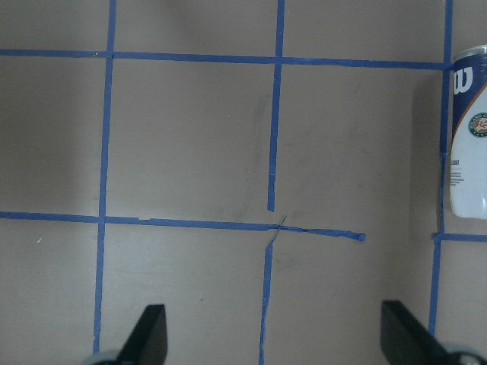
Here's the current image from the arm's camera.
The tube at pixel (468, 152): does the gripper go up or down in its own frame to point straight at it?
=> You'd move up.
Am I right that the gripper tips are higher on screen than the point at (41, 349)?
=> Yes.
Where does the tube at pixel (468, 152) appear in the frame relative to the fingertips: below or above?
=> The tube at pixel (468, 152) appears above the fingertips in the frame.
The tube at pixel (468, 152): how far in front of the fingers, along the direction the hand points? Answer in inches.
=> 11.5 in or so.
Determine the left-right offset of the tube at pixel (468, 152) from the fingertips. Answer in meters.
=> Probably 0.264 m to the right.
